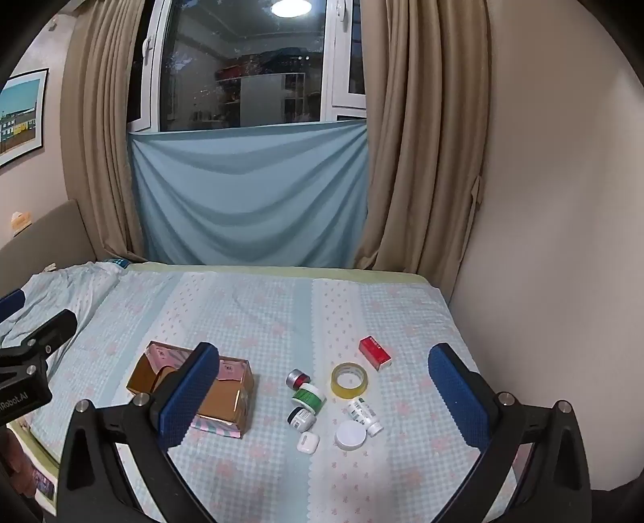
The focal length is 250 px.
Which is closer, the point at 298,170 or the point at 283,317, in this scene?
the point at 283,317

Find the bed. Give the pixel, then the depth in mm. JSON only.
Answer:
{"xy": [262, 314], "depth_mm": 853}

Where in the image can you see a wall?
(543, 241)

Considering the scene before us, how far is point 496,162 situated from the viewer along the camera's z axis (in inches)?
32.13

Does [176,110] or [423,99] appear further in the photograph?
[176,110]

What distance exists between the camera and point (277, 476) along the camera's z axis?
0.41 metres

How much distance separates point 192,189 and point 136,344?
0.83 metres

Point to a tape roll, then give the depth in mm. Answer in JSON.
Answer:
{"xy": [349, 380], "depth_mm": 647}

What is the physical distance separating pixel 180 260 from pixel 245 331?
870 mm

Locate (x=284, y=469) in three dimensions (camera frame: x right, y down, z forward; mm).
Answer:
(-86, 445, 422)

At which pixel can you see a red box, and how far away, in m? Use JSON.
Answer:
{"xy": [374, 353], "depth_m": 0.687}

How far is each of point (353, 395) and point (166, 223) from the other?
131.6 cm

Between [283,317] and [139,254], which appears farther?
[139,254]

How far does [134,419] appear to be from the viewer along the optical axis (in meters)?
0.05

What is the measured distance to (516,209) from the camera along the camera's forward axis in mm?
719

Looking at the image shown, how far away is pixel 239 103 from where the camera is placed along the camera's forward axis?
3.176 feet

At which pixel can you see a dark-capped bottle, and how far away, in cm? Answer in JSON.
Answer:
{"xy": [301, 419], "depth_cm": 51.4}

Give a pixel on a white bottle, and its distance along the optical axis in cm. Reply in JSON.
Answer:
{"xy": [364, 414], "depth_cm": 53.9}

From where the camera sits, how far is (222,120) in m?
1.00

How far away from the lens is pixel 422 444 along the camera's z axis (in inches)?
18.41

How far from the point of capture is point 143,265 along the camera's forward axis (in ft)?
3.51

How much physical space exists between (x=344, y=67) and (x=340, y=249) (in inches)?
38.36

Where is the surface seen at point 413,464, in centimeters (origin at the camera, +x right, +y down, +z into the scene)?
(21.6, 45.4, 42.2)
